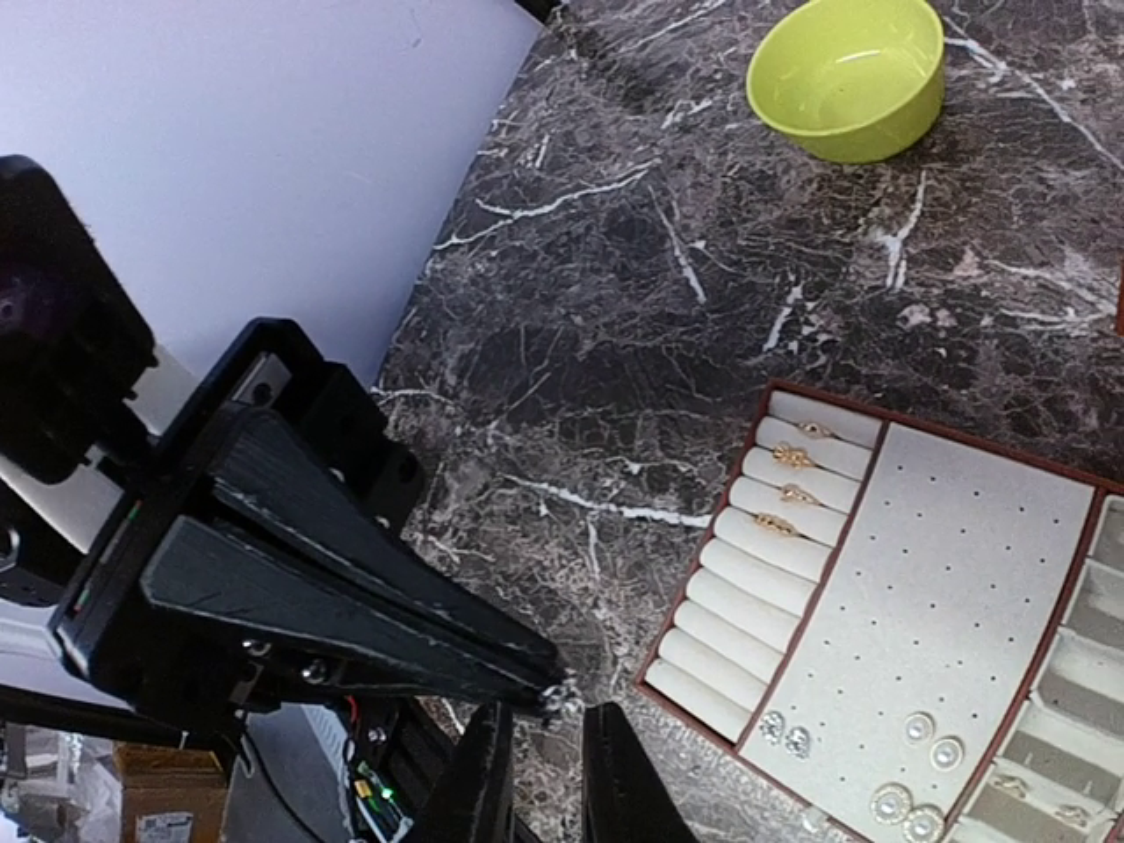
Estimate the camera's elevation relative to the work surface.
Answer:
It's 255 millimeters up.
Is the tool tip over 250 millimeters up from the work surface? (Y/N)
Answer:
N
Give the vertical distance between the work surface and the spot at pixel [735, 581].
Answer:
It's 22 millimeters up.
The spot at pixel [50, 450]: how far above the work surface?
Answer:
It's 262 millimeters up.
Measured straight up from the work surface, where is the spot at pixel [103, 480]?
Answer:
Its height is 250 millimeters.
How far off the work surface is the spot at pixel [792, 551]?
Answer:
It's 22 millimeters up.
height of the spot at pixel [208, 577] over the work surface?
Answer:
Its height is 227 millimeters.
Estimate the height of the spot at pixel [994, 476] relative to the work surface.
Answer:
It's 23 millimeters up.
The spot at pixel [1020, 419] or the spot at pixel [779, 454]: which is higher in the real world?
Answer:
The spot at pixel [779, 454] is higher.
